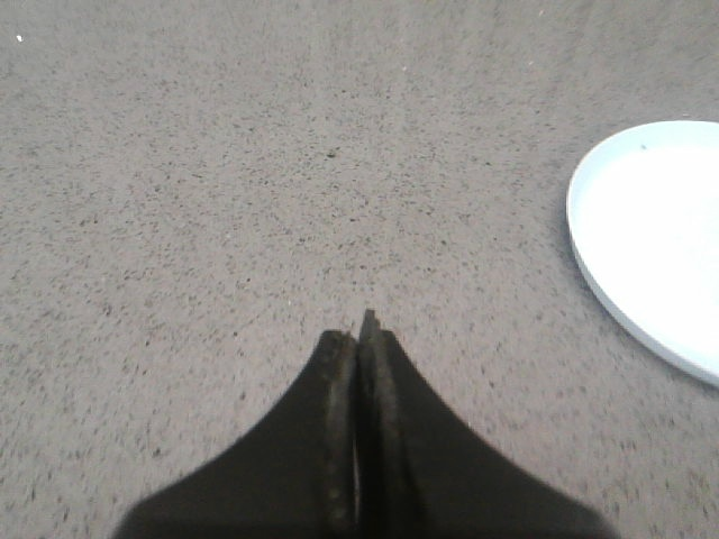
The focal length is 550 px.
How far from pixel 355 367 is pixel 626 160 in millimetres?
282

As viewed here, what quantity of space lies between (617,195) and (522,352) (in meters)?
0.121

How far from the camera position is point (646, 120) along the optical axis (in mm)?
370

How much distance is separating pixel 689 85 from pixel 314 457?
42.6 centimetres

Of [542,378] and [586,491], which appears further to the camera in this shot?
[542,378]

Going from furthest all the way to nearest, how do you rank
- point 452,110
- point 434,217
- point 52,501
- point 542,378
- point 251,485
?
point 452,110, point 434,217, point 542,378, point 52,501, point 251,485

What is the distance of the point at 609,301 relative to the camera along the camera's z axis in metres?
0.263

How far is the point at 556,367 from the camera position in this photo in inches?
10.16

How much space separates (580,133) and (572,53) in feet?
0.303

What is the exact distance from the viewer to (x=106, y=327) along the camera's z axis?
26.8 cm

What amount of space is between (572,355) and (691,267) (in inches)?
3.51

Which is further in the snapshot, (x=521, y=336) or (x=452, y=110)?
(x=452, y=110)

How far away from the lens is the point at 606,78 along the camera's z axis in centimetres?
39.9

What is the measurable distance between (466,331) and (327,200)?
11.2cm

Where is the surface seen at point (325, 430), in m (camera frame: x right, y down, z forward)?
(-0.005, 0.026, 0.078)

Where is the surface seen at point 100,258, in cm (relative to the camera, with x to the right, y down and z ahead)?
(-13.7, 0.8, 29.3)

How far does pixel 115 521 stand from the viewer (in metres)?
0.215

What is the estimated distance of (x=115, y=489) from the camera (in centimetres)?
22.2

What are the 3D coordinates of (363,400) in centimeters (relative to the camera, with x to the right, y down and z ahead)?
(0.1, 3.0, 10.6)

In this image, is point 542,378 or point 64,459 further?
point 542,378

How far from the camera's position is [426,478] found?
67 mm

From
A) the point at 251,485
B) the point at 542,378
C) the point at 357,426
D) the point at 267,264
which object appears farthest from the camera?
the point at 267,264

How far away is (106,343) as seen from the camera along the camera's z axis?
0.862 feet
